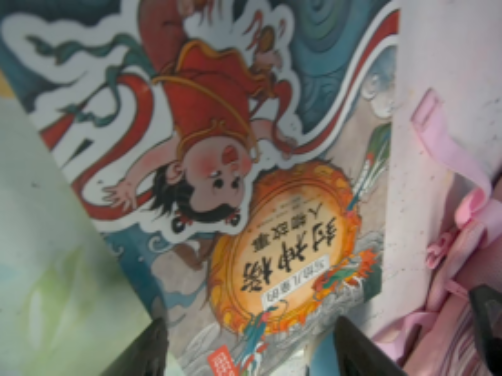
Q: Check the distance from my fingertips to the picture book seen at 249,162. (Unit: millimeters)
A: 71 millimetres
